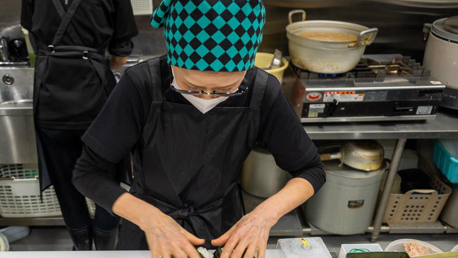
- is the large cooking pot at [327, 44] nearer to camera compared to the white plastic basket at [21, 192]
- yep
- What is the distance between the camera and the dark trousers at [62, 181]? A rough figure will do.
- Maybe 213 centimeters.
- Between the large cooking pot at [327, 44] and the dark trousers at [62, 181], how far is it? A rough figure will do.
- ~101 centimeters
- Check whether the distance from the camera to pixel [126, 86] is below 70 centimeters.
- nope
